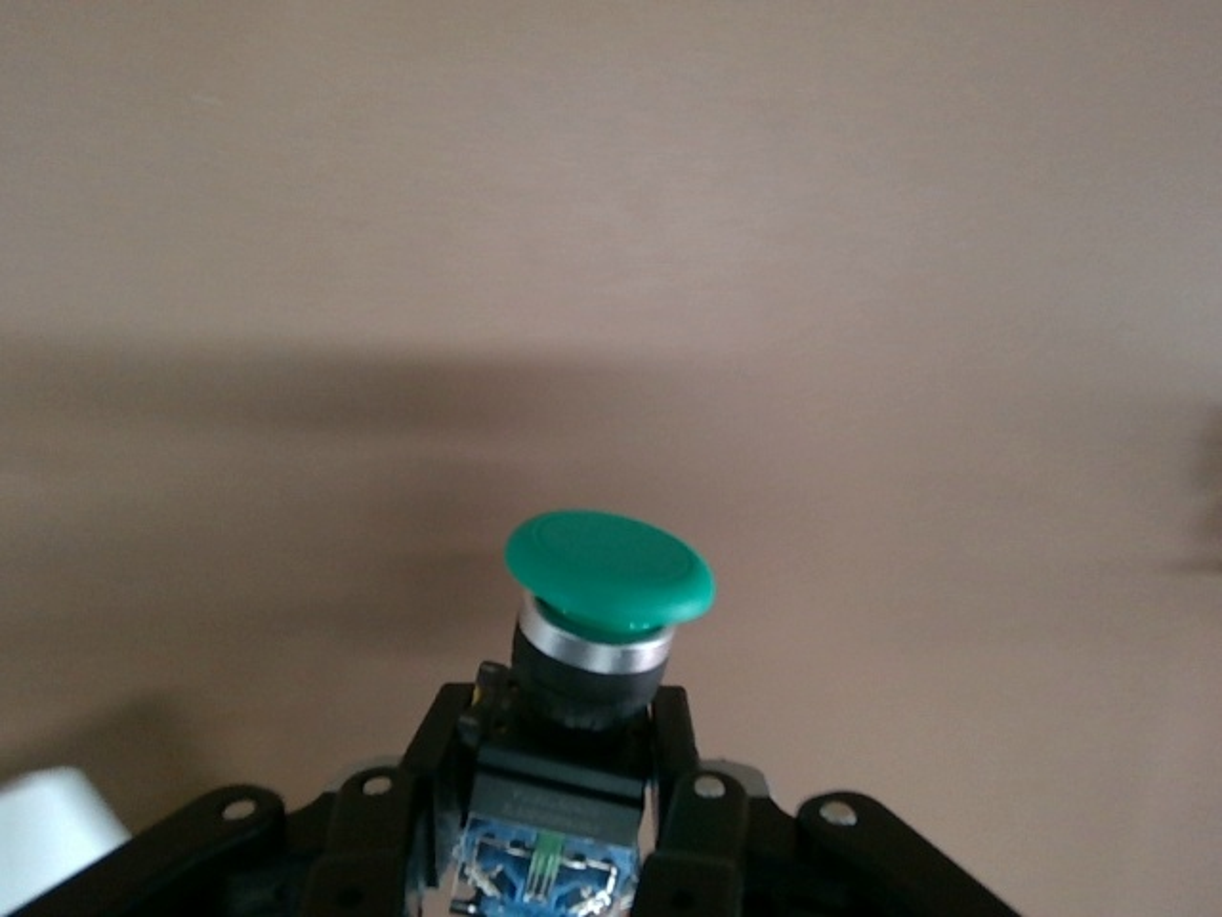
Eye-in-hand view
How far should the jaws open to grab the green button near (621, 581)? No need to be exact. 39 mm
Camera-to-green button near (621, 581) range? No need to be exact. 131 mm
